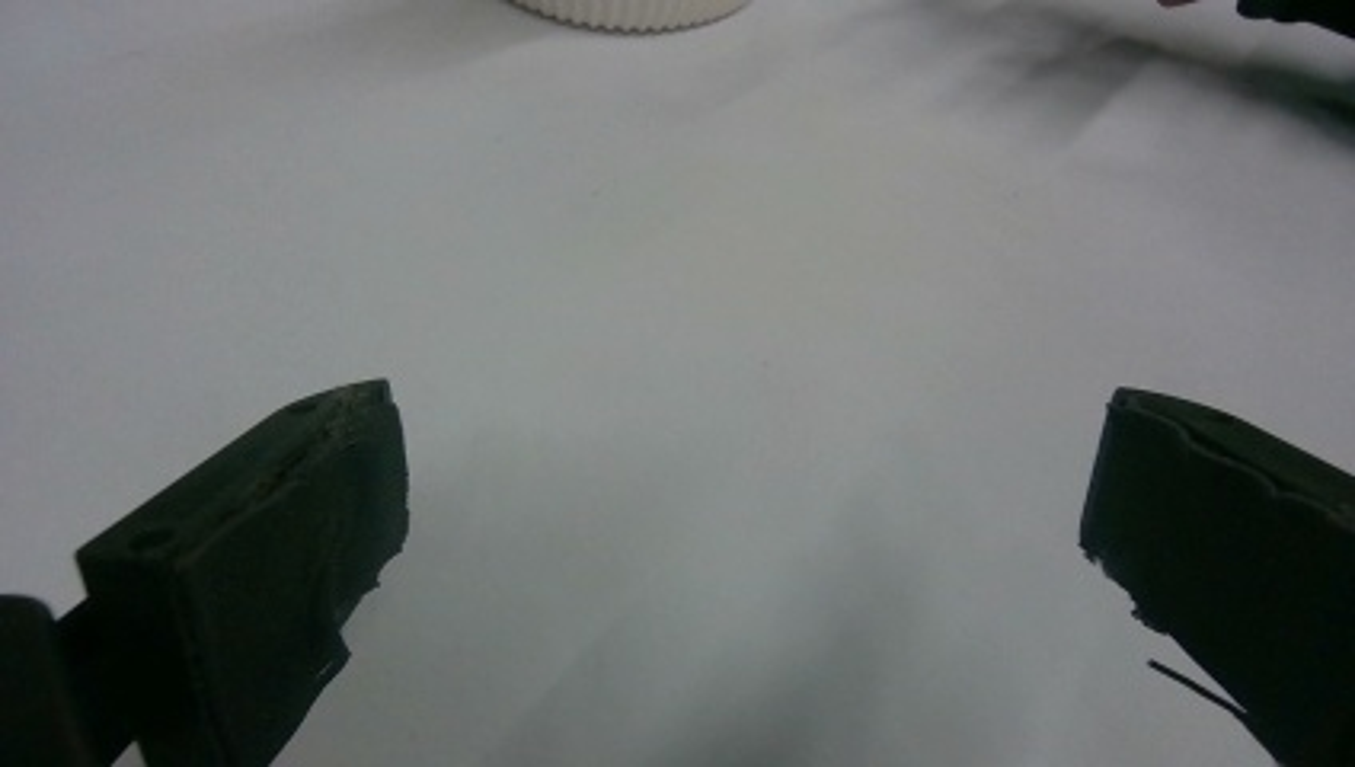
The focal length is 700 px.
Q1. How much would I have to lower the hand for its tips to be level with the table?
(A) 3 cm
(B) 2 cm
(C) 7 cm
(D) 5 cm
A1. D

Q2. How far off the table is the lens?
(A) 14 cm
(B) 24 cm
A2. A

